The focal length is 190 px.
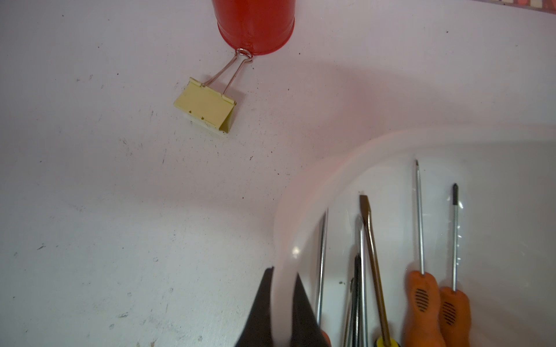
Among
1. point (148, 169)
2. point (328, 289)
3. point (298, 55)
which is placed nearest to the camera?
point (328, 289)

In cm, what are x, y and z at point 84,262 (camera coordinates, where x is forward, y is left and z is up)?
(17.5, 17.5, -7.8)

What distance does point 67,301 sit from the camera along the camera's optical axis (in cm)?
16.9

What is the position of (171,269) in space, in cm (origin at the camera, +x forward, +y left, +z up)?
(17.6, 9.6, -8.4)

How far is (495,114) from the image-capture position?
0.710 feet

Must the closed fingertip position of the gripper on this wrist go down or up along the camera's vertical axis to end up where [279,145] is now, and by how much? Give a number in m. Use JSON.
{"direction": "up", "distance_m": 0.075}

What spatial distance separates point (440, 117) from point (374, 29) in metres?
0.124

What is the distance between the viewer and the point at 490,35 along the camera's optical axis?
239mm

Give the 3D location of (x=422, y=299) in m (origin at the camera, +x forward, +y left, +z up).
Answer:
(0.159, -0.118, -0.099)

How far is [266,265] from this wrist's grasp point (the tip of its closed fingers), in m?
0.090

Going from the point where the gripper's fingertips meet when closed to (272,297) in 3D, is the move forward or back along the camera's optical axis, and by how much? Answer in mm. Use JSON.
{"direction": "back", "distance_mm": 22}

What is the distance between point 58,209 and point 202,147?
14.3cm

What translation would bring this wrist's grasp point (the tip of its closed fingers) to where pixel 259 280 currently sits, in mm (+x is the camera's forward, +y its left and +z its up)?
(80, 17, -43)

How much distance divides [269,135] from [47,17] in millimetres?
295

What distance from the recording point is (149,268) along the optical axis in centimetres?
17.5

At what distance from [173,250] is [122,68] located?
0.195 m

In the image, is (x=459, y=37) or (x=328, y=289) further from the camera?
(x=459, y=37)

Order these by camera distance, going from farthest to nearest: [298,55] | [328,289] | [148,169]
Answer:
1. [298,55]
2. [148,169]
3. [328,289]

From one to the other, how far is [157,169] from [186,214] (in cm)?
5.3

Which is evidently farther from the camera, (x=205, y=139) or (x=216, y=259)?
(x=205, y=139)

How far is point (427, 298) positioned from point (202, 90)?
26.1 centimetres

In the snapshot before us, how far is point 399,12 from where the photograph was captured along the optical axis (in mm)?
243

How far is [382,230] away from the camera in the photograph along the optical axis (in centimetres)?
17.9

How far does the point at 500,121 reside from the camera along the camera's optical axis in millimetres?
215

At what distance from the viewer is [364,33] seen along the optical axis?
235 mm

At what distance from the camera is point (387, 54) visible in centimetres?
22.9

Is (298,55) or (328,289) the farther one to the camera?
(298,55)
